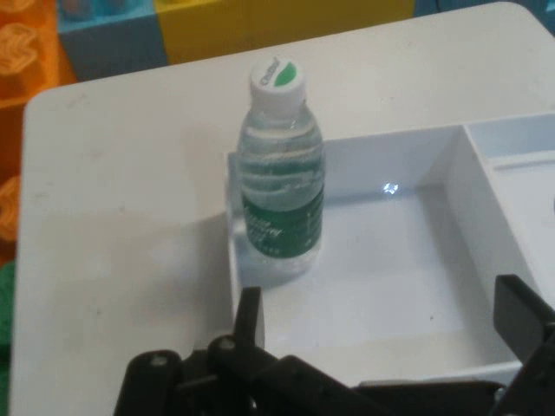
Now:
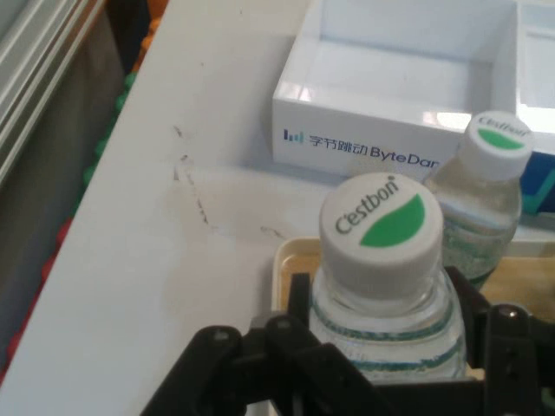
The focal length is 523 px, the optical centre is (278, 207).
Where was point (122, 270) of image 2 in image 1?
out of view
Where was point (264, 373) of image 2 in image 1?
moved
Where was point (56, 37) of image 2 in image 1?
out of view
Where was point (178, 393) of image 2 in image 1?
on the gripper
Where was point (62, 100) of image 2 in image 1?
out of view
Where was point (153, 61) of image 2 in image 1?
[31, 330]
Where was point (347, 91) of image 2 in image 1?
[300, 284]
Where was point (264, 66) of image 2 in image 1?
[183, 281]
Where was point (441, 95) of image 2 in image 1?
[409, 250]
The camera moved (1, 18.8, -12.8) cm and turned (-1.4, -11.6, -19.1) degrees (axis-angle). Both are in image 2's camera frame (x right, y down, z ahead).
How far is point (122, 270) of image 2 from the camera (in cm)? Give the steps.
In image 1: out of view, so can't triangulate
Depth ≈ 41.6 cm
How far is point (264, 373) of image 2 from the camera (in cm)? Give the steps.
In image 1: it moved, so can't triangulate
Depth ≈ 13.1 cm
